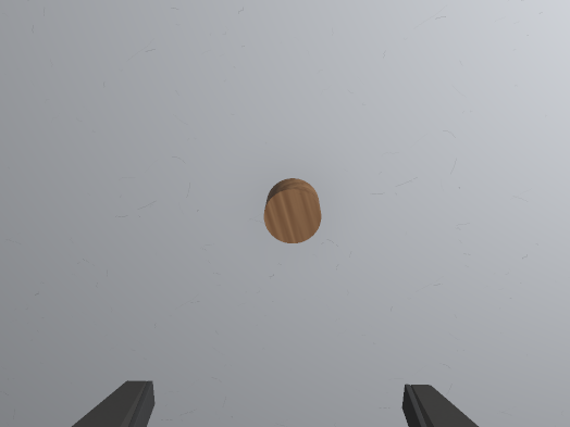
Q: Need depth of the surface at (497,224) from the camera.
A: Looking through the camera, the surface at (497,224) is about 356 mm away.
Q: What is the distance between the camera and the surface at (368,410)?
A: The surface at (368,410) sits 412 mm from the camera.
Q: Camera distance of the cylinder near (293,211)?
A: The cylinder near (293,211) appears at a camera distance of 323 mm.
